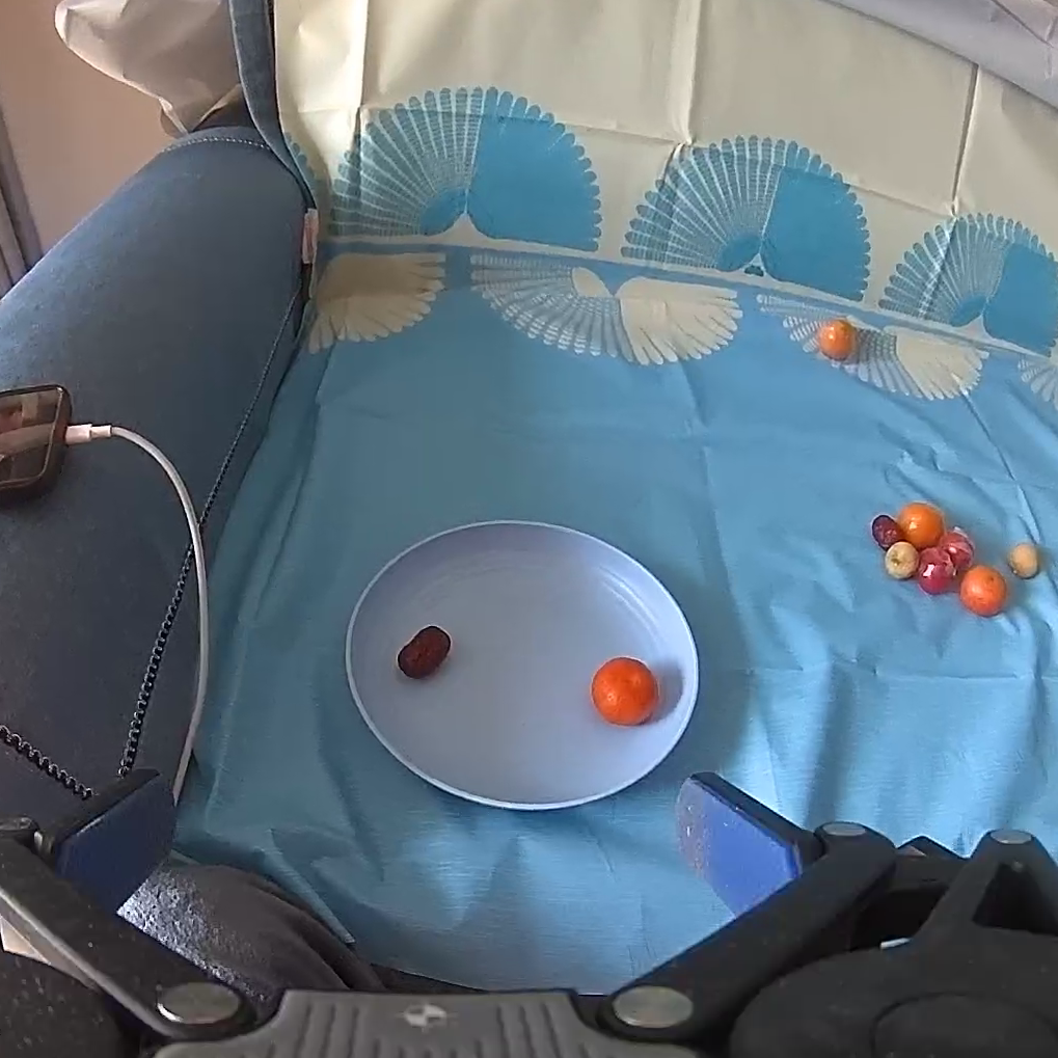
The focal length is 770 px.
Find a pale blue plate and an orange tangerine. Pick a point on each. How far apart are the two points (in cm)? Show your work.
Pale blue plate: at (454, 760), depth: about 40.2 cm
Orange tangerine: at (625, 689), depth: about 40.8 cm
Offset in the image plane: about 10.0 cm
Depth offset = 40.8 - 40.2 = 0.6 cm
Total distance = sqrt(offset in the image plane^2 + depth offset^2) = sqrt(10.0^2 + 0.6^2) = 10.0 cm
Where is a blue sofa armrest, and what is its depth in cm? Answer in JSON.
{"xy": [90, 397], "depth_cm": 38.8}
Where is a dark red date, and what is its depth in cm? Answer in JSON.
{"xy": [423, 650], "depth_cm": 43.5}
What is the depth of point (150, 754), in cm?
36.5
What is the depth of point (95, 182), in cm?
89.6
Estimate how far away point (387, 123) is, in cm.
63.3
